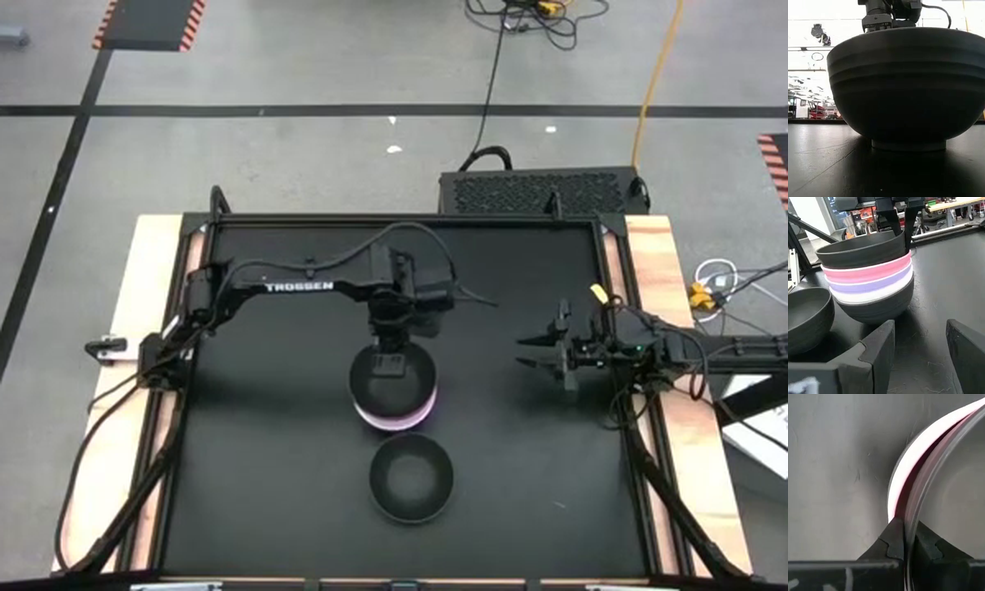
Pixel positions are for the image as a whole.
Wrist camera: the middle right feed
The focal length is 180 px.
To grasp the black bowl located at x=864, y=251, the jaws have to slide left.
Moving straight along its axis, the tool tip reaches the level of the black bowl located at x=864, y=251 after 13.3 centimetres.
